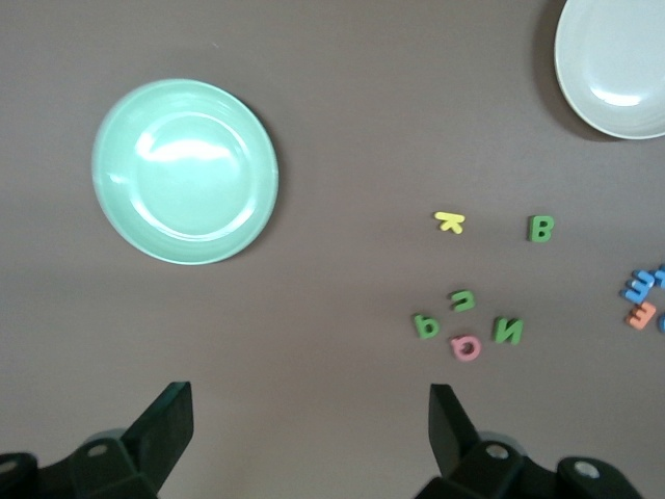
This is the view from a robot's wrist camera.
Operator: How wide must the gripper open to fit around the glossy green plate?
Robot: 20.2 cm.
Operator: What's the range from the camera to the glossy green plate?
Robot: 46.0 cm.
